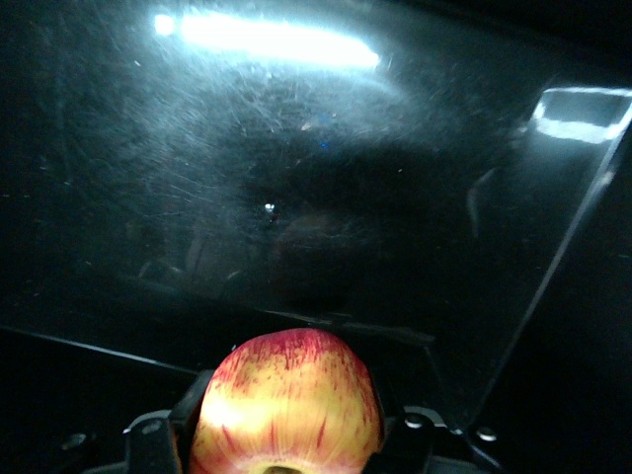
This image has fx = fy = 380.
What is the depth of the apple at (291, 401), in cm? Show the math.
True span ≈ 5.9 cm
Edge pixels: (201, 401), (378, 401)
Span in the image = 378 - 201 = 177 px
Depth = focal length × true span / span in the image = 380 × 5.9 / 177 = 12.7 cm
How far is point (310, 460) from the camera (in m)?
0.11
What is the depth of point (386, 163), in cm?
18.8
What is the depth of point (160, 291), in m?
0.21
